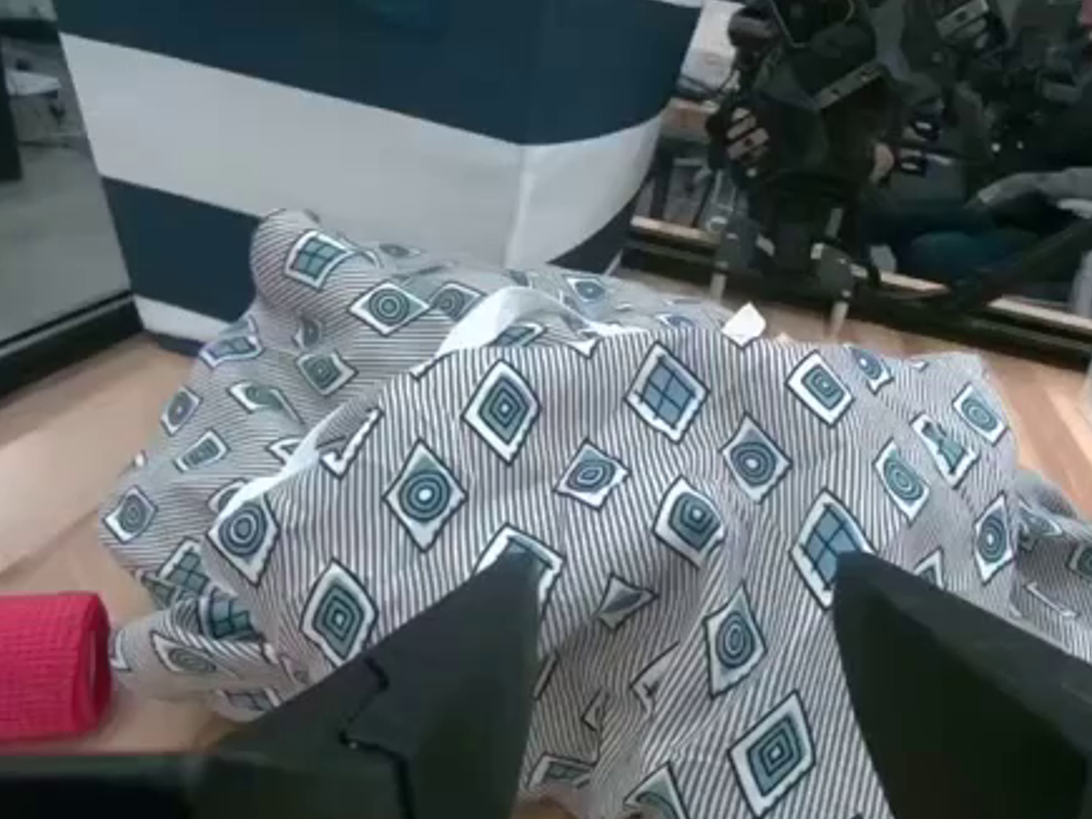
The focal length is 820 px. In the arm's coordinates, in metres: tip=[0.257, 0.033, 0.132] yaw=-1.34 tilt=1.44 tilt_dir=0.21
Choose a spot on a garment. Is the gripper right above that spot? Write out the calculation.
Garment: at (621, 466)
Going straight down, the gripper lands: below the picture
Offset right in the picture ≈ -0.009 m
Offset up in the picture ≈ 0.073 m
Picture right, in the arm's axes = (cos(yaw), sin(yaw)) = (cos(-1.34), sin(-1.34)) = (0.229, -0.973)
Picture up, in the arm's axes = (-sin(yaw), cos(yaw)) = (0.973, 0.229)
Move = offset right × picture right + offset up × picture up = -0.009 × (0.229, -0.973) + 0.073 × (0.973, 0.229) = (0.069, 0.025) m
Goal = tip + move = (0.257, 0.033) + (0.069, 0.025) = (0.326, 0.058) m
Length of the move = √(0.069² + 0.025²) = 0.073 m
Lined up (within 0.02 m)? 0.073 ≥ 0.02, so no
